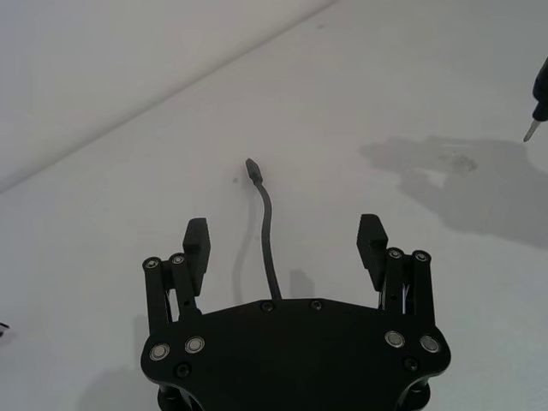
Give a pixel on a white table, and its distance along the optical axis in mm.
x=445, y=95, 380 millimetres

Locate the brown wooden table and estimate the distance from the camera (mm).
I don't see a brown wooden table.

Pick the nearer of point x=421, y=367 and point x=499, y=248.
point x=421, y=367

